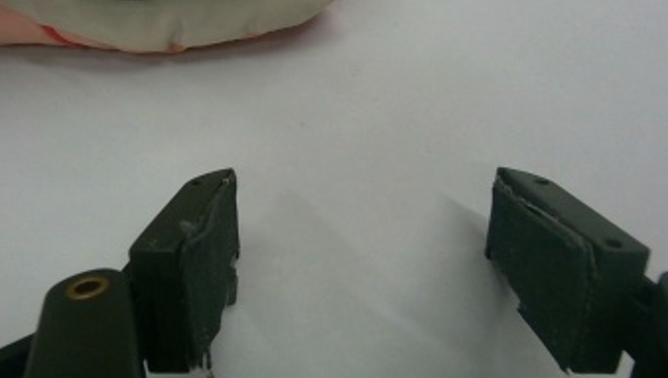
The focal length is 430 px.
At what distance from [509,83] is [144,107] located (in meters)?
0.10

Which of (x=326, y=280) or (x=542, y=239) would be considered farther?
(x=326, y=280)

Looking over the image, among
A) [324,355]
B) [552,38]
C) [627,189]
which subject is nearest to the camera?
[324,355]

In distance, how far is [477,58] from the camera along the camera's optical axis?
0.404 ft

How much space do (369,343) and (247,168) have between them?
49 millimetres

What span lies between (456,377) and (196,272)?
6.1 centimetres

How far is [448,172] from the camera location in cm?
10.3

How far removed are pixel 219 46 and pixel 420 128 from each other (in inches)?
2.82

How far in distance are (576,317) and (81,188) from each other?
0.11 metres

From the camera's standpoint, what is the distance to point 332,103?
4.49 inches

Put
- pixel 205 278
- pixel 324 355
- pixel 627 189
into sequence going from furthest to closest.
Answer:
pixel 627 189 → pixel 324 355 → pixel 205 278

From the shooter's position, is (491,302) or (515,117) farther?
(515,117)

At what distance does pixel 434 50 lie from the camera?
12.5 cm

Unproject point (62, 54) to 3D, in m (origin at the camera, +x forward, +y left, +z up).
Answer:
(0.135, 0.088, 0.044)

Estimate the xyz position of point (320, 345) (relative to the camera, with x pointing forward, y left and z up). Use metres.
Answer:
(0.093, 0.003, -0.034)

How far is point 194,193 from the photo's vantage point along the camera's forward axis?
0.263ft

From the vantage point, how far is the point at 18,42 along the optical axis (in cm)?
13.3

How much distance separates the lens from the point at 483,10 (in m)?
0.14

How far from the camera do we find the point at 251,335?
9.4 cm

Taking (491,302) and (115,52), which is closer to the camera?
(491,302)

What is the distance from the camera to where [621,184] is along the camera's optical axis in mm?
110

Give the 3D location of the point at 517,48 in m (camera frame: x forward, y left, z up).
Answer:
(0.126, -0.054, 0.042)

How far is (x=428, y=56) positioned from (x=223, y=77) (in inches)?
2.34
